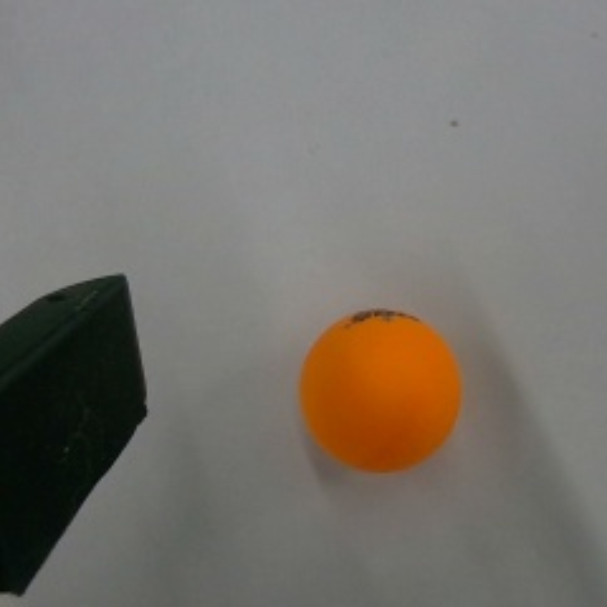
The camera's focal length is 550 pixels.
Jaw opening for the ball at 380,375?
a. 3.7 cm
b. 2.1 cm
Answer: a
